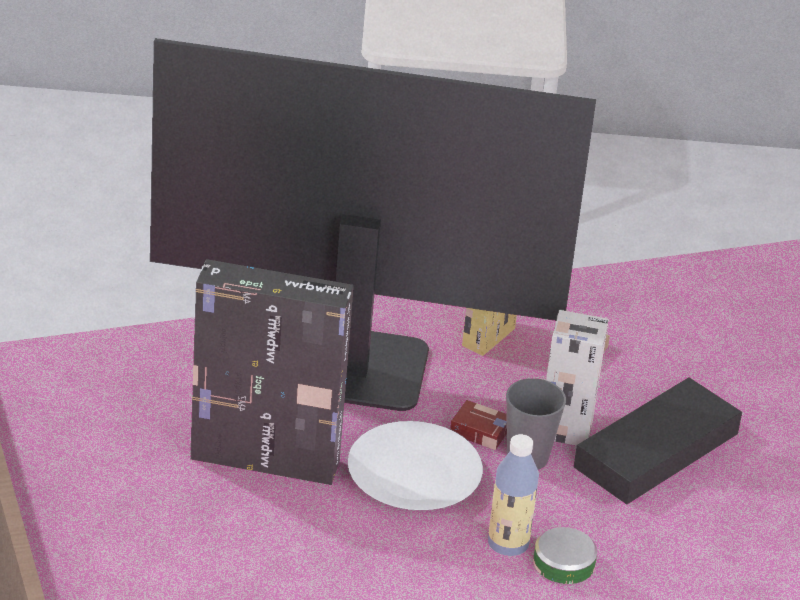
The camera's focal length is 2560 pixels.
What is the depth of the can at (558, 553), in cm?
346.8
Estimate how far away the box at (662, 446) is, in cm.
385.7
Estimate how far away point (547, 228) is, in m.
3.610
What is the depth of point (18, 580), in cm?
321.0
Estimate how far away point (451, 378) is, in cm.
381.3
